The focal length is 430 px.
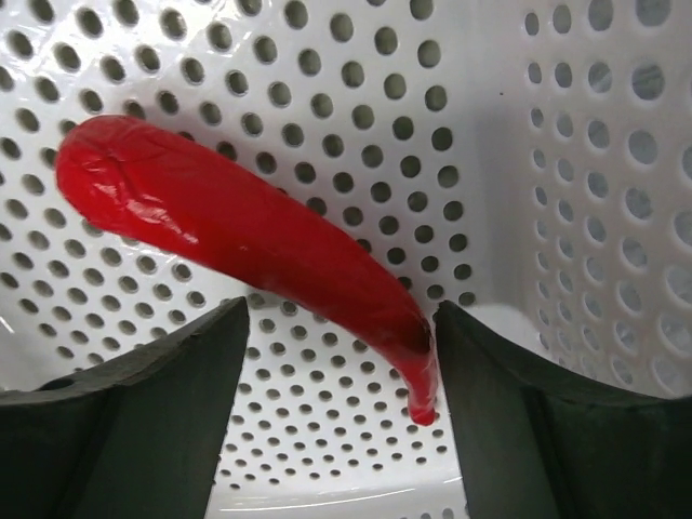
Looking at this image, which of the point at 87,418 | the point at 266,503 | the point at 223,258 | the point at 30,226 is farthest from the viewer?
the point at 266,503

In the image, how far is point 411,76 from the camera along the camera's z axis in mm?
117

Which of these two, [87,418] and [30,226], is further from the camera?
[30,226]

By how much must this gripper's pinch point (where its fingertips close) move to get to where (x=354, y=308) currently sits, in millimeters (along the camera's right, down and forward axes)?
(5, -3, -23)

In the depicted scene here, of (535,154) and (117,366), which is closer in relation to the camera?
(117,366)

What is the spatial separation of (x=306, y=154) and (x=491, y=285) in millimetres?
79

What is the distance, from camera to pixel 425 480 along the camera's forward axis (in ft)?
0.686

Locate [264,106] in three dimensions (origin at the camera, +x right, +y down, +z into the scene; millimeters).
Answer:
(-26, -43, 122)

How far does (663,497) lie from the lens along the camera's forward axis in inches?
1.68

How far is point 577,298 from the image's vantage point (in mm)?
116

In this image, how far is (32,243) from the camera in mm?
145

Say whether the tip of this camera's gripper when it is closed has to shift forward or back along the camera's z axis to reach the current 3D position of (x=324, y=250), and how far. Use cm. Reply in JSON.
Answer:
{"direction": "back", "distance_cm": 2.9}

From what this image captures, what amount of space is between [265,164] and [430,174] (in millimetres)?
51

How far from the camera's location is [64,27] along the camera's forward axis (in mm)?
112

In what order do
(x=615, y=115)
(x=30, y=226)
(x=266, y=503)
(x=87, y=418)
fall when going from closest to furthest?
1. (x=87, y=418)
2. (x=615, y=115)
3. (x=30, y=226)
4. (x=266, y=503)

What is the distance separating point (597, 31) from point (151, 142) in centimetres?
10.2

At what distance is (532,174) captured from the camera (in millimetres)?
121

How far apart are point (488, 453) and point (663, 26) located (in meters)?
0.083

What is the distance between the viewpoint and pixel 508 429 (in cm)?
7.5

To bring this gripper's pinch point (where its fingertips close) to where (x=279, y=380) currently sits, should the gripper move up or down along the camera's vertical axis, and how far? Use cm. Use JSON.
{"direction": "down", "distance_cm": 3.3}

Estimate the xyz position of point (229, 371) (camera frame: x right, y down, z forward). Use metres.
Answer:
(-0.037, 0.034, 0.126)

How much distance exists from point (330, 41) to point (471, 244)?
0.253ft

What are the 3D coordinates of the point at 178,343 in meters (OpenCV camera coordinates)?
(-0.042, 0.021, 0.101)

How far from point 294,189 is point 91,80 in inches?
2.54

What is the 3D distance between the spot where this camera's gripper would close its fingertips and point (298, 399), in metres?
0.057

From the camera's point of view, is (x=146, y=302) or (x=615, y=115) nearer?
(x=615, y=115)

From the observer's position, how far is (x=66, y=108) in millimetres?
123
